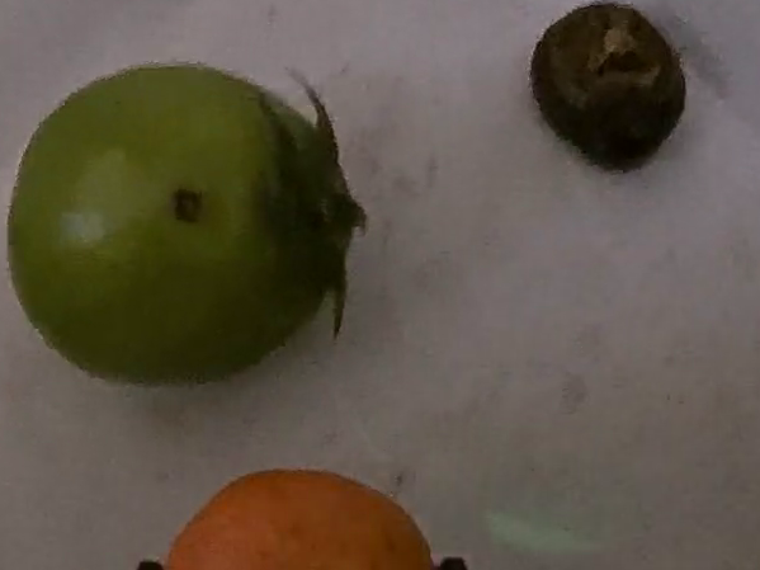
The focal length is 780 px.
**Question:** Would a 1 in gap between the fingers be wide enough for the green fruit @ x=171, y=224?
**Answer:** No.

**Question:** Centring the green fruit @ x=171, y=224 horizontally in the frame: does it need to travel right or left?
**Answer:** Right.

